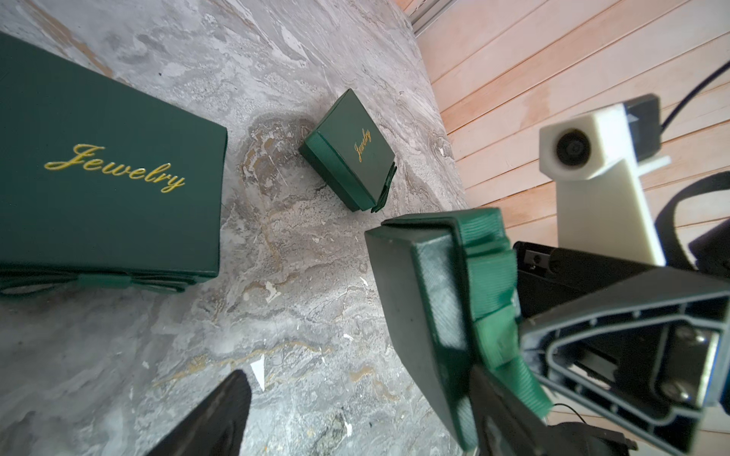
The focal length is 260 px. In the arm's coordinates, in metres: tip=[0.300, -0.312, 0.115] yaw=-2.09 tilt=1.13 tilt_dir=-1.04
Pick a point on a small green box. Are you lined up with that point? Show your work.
Small green box: at (346, 149)
Going straight down, the gripper lands at: (241, 371)
Offset right in the picture ≈ 0.045 m
Offset up in the picture ≈ 0.167 m
Picture right, in the arm's axes = (cos(yaw), sin(yaw)) = (cos(-2.09), sin(-2.09)) = (-0.496, -0.868)
Picture up, in the arm's axes = (-sin(yaw), cos(yaw)) = (0.868, -0.496)
Move = offset right * picture right + offset up * picture up = 0.045 * (-0.496, -0.868) + 0.167 * (0.868, -0.496) = (0.123, -0.122) m
Goal = tip + move = (0.300, -0.312) + (0.123, -0.122) = (0.423, -0.434) m
Distance to move = sqrt(0.123^2 + (-0.122)^2) = 0.173 m
Lined up (within 0.02 m)? 0.173 >= 0.02, so no
